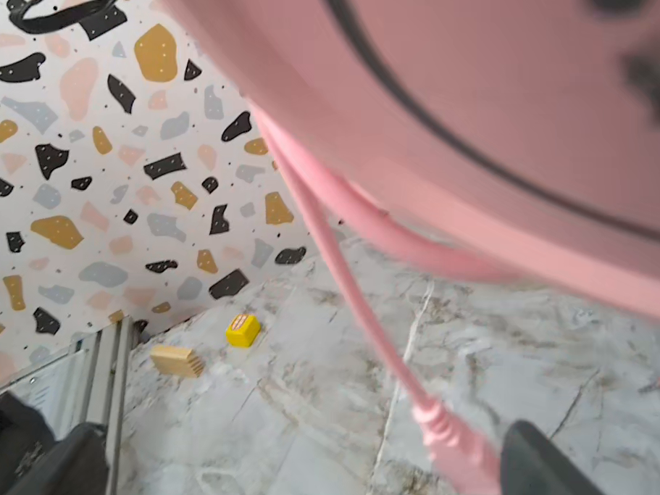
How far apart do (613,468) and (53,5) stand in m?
0.672

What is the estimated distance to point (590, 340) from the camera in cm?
43.7

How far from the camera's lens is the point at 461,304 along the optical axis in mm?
517

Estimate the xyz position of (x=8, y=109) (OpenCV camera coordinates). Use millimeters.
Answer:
(-391, -157, 554)

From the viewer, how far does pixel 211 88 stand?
0.616 m

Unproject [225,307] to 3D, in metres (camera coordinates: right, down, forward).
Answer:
(-0.137, 0.069, 0.644)

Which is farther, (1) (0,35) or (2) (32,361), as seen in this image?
(2) (32,361)

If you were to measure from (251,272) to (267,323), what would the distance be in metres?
0.161

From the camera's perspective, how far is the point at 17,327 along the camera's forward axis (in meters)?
0.664

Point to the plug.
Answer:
(454, 462)

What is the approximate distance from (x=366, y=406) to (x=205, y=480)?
0.502 feet

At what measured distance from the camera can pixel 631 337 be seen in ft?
1.405

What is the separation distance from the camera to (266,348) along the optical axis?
1.841 ft

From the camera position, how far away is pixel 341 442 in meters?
0.440

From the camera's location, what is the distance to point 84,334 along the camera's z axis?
2.289 feet

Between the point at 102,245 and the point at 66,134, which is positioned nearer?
the point at 66,134

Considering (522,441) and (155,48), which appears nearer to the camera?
(522,441)

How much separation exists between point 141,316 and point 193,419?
24.8 centimetres
